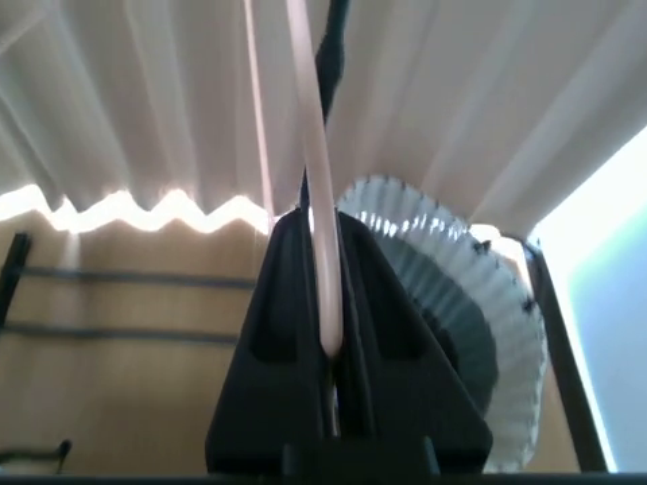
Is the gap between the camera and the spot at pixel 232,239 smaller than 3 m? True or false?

True.

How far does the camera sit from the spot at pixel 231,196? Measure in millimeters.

Roughly 1209 mm.

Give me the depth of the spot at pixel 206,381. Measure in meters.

Roughly 0.998 m.

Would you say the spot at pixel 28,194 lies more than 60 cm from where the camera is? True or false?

True.

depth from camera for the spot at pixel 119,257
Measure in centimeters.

Roughly 108.8 cm.

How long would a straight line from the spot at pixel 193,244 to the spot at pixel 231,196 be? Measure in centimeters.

Roughly 17.6 cm.

